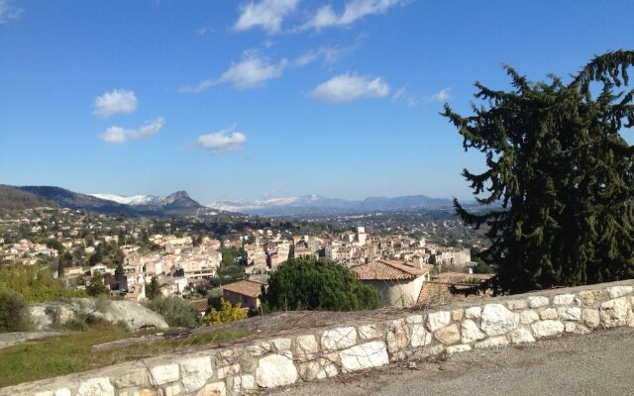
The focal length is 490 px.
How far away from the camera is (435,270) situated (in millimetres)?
54438

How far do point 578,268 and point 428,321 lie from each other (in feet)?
20.8

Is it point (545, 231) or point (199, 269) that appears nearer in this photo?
point (545, 231)

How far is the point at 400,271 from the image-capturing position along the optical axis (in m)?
28.2

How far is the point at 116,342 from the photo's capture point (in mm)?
9289

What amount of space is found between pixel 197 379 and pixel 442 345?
7.39 feet

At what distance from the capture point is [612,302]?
506 centimetres

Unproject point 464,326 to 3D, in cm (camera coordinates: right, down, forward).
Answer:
(140, 122, 466)

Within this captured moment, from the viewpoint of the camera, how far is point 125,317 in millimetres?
24750

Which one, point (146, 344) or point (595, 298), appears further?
point (146, 344)

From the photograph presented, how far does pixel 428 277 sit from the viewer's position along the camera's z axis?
34469 millimetres

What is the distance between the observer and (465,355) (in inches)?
178

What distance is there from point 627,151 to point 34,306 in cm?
2486

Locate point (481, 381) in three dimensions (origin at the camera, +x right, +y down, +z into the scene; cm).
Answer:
(133, 148, 394)

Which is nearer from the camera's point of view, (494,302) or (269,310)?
(494,302)

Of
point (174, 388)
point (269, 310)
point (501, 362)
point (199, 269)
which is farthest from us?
point (199, 269)

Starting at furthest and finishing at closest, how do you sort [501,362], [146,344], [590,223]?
[590,223] > [146,344] > [501,362]

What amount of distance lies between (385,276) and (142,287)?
3337 cm

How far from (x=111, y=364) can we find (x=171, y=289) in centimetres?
6030

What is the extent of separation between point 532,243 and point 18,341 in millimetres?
15669

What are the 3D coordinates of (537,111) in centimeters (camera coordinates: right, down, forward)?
(460, -181, 1020)

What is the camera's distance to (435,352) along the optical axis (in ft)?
14.9

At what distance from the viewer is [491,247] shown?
1085 centimetres
